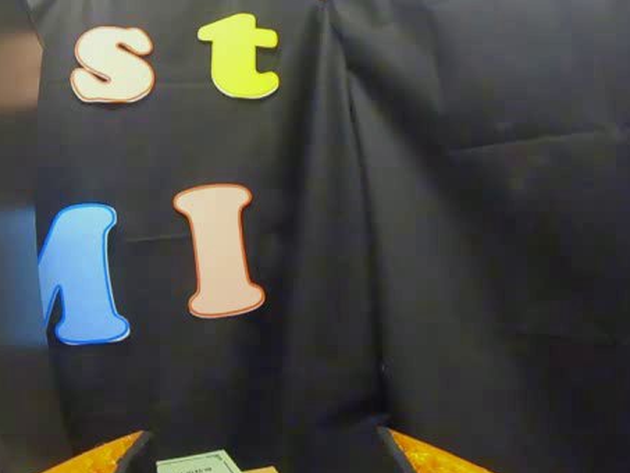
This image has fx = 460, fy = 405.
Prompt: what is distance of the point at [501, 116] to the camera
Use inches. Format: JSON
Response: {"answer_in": 28.4}

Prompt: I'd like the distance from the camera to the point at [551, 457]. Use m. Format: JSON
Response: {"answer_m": 0.613}

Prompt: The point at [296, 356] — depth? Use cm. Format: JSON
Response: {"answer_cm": 93.3}

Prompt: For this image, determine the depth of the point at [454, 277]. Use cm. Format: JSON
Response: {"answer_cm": 79.6}

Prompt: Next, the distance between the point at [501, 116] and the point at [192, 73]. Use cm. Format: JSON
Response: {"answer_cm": 65.0}

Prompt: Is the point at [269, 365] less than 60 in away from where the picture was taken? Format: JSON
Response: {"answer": true}

